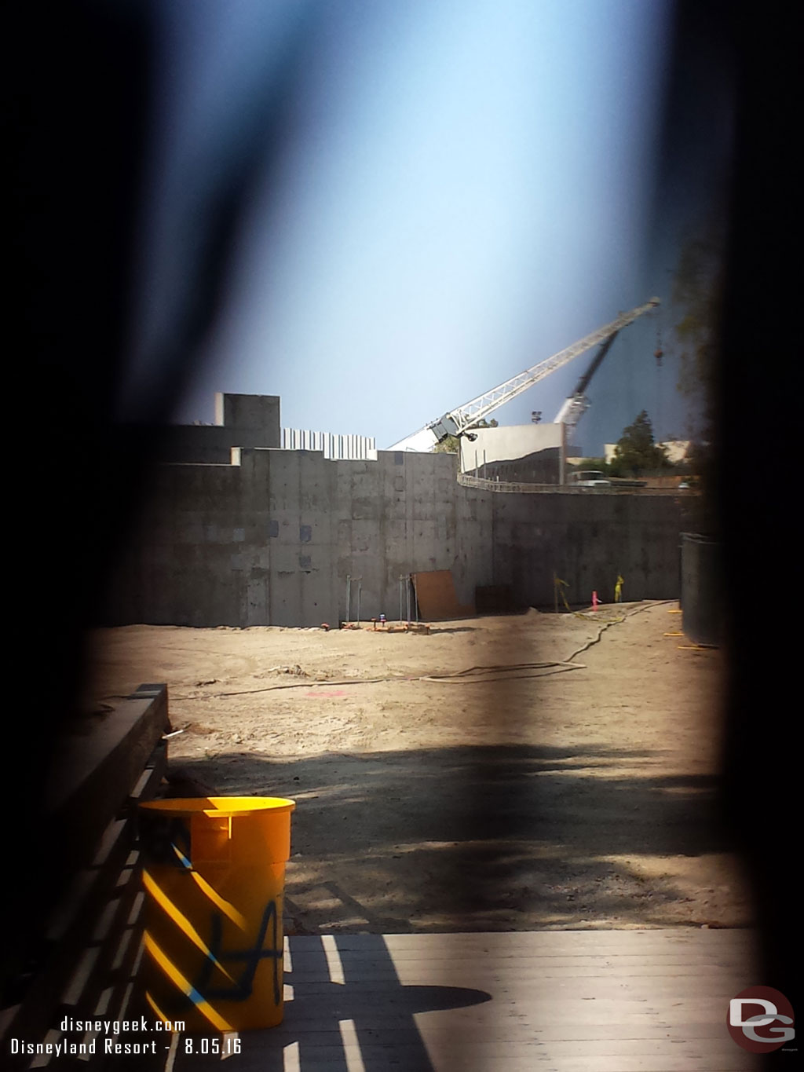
How long is the yellow plastic barrel near (214, 910), as best you can tell? (Unit: m)
0.80 meters
camera to the yellow plastic barrel near (214, 910) distance pls
(Unit: m)
4.99 meters
